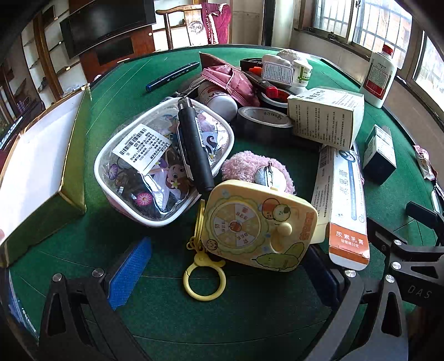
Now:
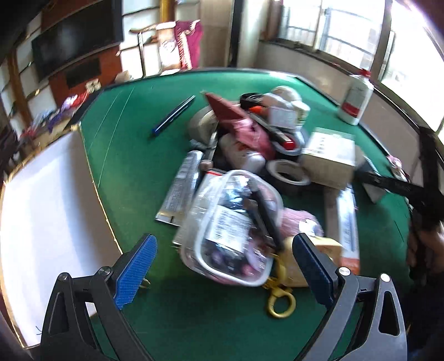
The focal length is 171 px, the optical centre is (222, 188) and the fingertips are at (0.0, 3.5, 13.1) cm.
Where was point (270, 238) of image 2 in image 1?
[188, 166]
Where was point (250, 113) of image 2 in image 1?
[249, 72]
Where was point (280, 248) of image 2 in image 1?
[205, 189]
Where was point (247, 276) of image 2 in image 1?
[142, 209]
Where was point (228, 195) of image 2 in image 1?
[160, 118]
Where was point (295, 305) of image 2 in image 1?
[224, 287]
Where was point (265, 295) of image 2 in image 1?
[186, 258]
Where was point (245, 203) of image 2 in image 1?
[172, 124]
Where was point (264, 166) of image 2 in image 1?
[235, 109]
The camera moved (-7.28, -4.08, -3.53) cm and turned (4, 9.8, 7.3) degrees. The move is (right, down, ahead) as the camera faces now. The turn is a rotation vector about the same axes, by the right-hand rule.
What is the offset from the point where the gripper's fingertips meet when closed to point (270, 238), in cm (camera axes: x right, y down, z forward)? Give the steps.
Match in image 1: (188, 166)
Lens distortion: small
With the camera's turn undone = (188, 166) rotated by (-4, -9.8, -7.3) degrees = (155, 184)
Disparity in x = 155 - 270 = -115 px
Pixels from centre = 155 - 222 = -67 px
Depth = (focal length * move right - pixels from centre * move ahead) / disparity = (171 * (-7.28) - (-67) * (-3.53)) / (-115) = (-1244.88 - 236.51) / (-115) = -1481.39 / (-115) = 12.9 cm
Right of the camera ~ 3.8 cm
Down from the camera ~ 4.0 cm
Offset = (right, down, depth) - fingertips = (3.8, 4.0, 12.9) - (0.0, 3.5, 13.1) = (3.8, 0.5, -0.2) cm
If I closed now, would that point be between the fingertips? maybe
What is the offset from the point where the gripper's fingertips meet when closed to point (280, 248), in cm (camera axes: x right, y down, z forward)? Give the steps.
Match in image 1: (205, 189)
Lens distortion: small
With the camera's turn undone = (205, 189) rotated by (-4, -9.8, -7.3) degrees = (176, 205)
Disparity in x = 176 - 280 = -104 px
Pixels from centre = 176 - 222 = -46 px
Depth = (focal length * move right - pixels from centre * move ahead) / disparity = (171 * (-7.28) - (-46) * (-3.53)) / (-104) = (-1244.88 - 162.38) / (-104) = -1407.26 / (-104) = 13.5 cm
Right of the camera ~ 5.0 cm
Down from the camera ~ 5.2 cm
Offset = (right, down, depth) - fingertips = (5.0, 5.2, 13.5) - (0.0, 3.5, 13.1) = (5.0, 1.7, 0.4) cm
If I closed now, would that point be between the fingertips? no
